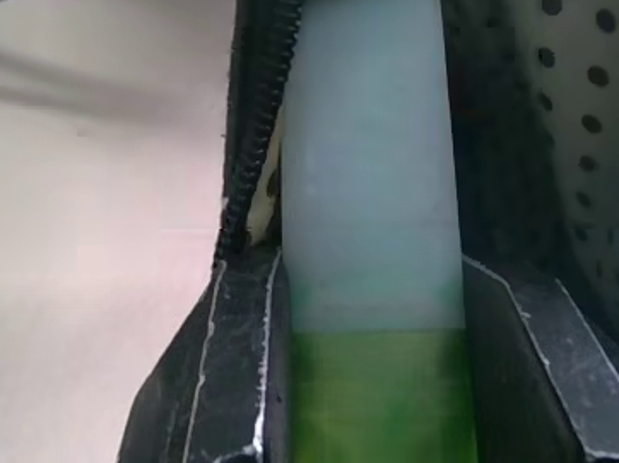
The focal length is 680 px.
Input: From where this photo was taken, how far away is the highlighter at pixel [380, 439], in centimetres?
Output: roughly 8.2 centimetres
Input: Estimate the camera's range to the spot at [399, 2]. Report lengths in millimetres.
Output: roughly 85 millimetres
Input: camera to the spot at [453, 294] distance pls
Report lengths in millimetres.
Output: roughly 83 millimetres
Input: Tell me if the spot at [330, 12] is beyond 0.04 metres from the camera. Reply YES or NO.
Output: YES
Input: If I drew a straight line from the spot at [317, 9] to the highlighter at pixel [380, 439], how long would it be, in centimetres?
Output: roughly 5.4 centimetres
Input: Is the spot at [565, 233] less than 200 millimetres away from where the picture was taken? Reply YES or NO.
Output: YES
